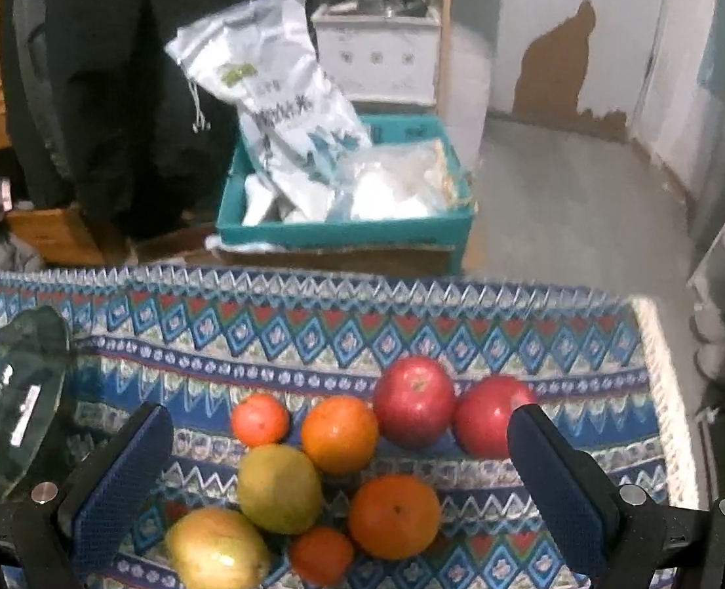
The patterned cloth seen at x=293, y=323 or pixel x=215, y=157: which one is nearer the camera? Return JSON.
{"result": "patterned cloth seen at x=293, y=323"}

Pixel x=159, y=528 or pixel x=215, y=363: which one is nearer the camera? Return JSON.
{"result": "pixel x=159, y=528"}

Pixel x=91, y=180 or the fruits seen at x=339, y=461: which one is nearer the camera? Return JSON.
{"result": "fruits seen at x=339, y=461"}

